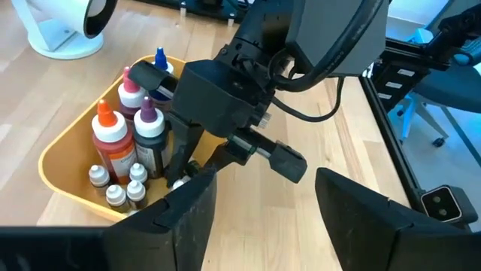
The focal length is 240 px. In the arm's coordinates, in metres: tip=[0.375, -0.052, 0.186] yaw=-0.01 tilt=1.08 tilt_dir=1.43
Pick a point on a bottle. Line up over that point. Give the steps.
Bottle: pixel (113, 136)
Spot straight below the gripper: below the image
Error right in the image ≈ -0.107 m
Error up in the image ≈ 0.085 m
Image right, in the arm's axes = (cos(yaw), sin(yaw)) = (cos(-0.01), sin(-0.01)) = (1.000, -0.010)
Image up, in the arm's axes = (-sin(yaw), cos(yaw)) = (0.010, 1.000)
Move = error right * image right + error up * image up = -0.107 * (1.000, -0.010) + 0.085 * (0.010, 1.000) = (-0.106, 0.086) m
Target = tip + move = (0.375, -0.052) + (-0.106, 0.086) = (0.269, 0.034) m
Length of the move = sqrt((-0.106)^2 + 0.086^2) = 0.136 m
Lined up before the move (within 0.02 m)? 0.136 >= 0.02, so no
